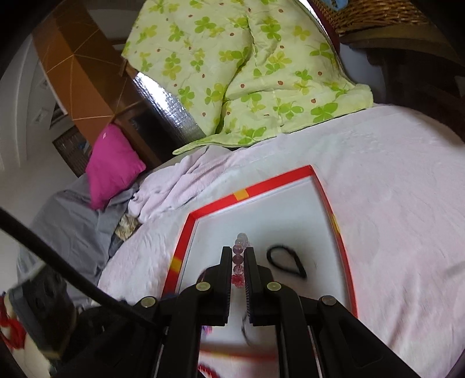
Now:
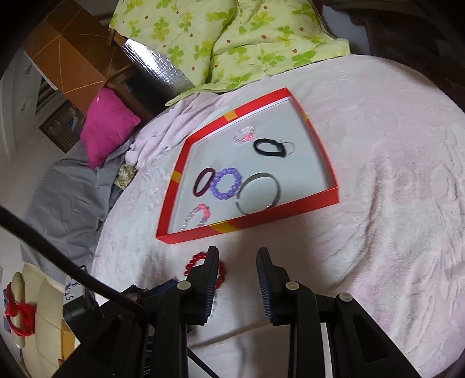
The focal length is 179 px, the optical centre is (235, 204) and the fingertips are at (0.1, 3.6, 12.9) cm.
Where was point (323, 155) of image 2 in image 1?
[348, 279]
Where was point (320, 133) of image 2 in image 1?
[349, 244]
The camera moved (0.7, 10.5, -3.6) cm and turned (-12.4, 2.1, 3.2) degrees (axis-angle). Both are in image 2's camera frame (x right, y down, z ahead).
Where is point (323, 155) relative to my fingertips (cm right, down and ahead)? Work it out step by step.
Same point in image 1: (348, 279)
Lens distortion: too large to triangulate
Depth by eye ~ 19.1 cm
Right of the camera ~ 10.6 cm
Down from the camera ~ -6.0 cm
Offset = (right, down, depth) - fingertips = (10.6, -6.0, 19.1) - (0.1, 3.6, 12.9) = (10.5, -9.6, 6.2) cm
If I closed now, would that point be between the fingertips? no
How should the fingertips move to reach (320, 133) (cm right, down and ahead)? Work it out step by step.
Same point in image 1: (349, 244)
Lens distortion: too large to triangulate
Depth by eye ~ 22.9 cm
Right of the camera ~ 12.7 cm
Down from the camera ~ -10.6 cm
Offset = (right, down, depth) - fingertips = (12.7, -10.6, 22.9) - (0.1, 3.6, 12.9) = (12.6, -14.2, 10.0) cm
If I closed now, would that point be between the fingertips? no
